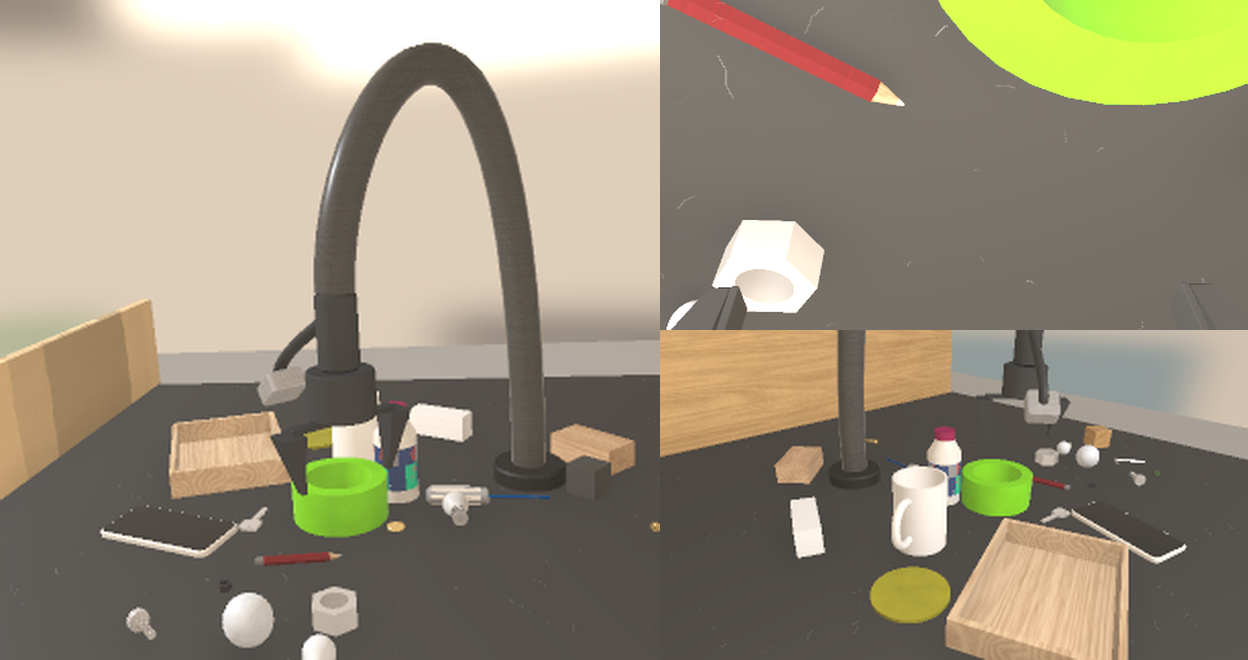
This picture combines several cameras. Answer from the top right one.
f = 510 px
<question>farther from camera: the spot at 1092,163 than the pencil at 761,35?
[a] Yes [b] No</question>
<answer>[a]</answer>
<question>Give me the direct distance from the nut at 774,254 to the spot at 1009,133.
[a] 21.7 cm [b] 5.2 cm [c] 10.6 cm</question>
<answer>[c]</answer>
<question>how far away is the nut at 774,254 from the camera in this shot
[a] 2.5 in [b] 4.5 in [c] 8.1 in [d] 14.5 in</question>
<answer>[c]</answer>
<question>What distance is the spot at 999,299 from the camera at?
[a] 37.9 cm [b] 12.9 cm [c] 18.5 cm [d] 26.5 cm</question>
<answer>[d]</answer>
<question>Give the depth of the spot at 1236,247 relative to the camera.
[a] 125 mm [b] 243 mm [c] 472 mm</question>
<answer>[b]</answer>
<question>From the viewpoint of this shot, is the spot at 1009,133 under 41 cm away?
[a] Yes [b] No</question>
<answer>[a]</answer>
